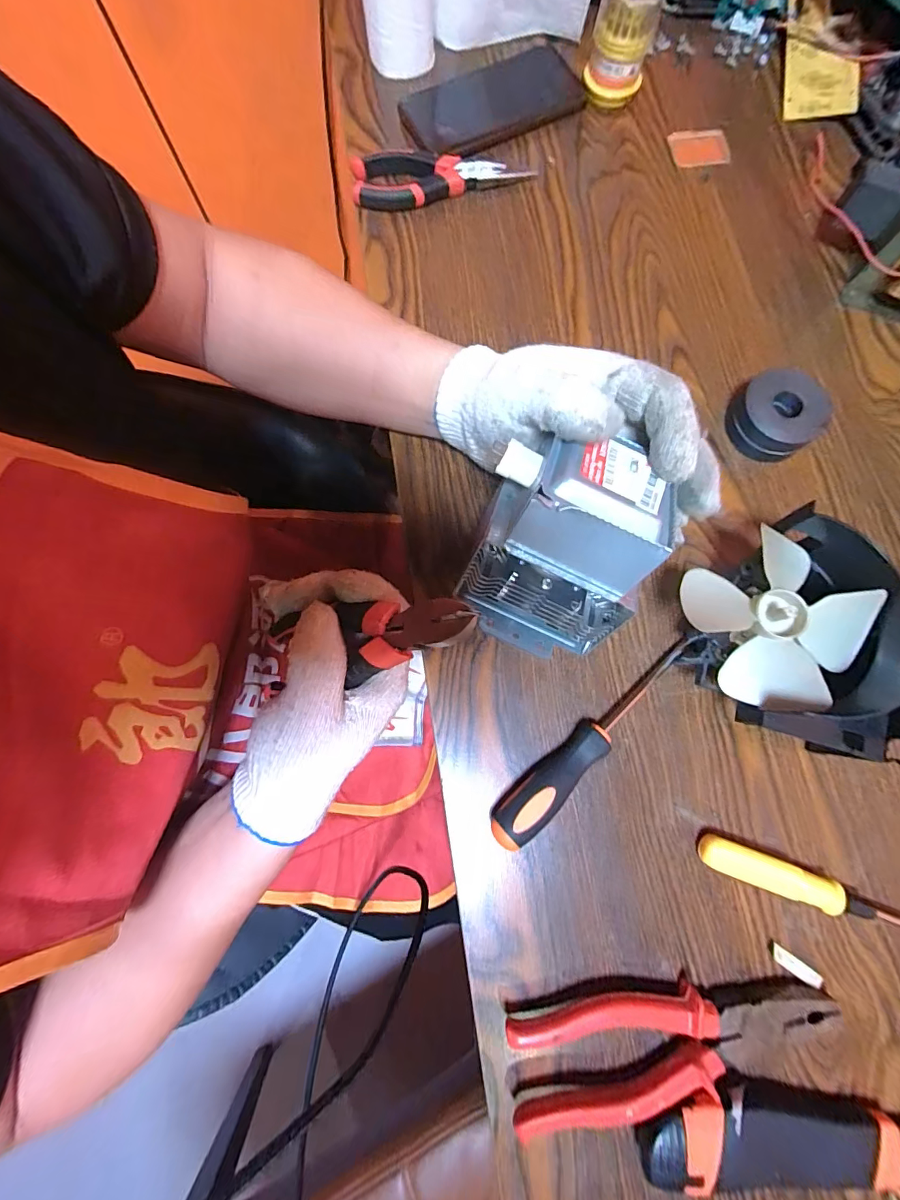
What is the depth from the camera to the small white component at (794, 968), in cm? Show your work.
Opposite edges: (769, 949), (824, 987)
Actual size parallel to the image plane ≈ 4.1 cm
Apparent size = √((824 - 769)² + (987 - 949)²) = 67 px
Focal length ≈ 460 px
Depth = focal length · actual size / apparent size = 460 · 4.1 / 67 = 28.1 cm
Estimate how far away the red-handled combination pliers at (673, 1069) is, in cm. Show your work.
Opposite edges: (509, 1049), (837, 1004)
Actual size parallel to the image plane ≈ 19.1 cm
Apparent size = √((837 - 509)² + (1049 - 1004)²) = 331 px
Depth = focal length · actual size / apparent size = 460 · 19.1 / 331 = 26.5 cm
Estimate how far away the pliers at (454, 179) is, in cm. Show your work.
Opposite edges: (353, 175), (536, 175)
Actual size parallel to the image plane ≈ 16.3 cm
Apparent size = 536 - 353 = 183 px
Depth = focal length · actual size / apparent size = 460 · 16.3 / 183 = 41.0 cm
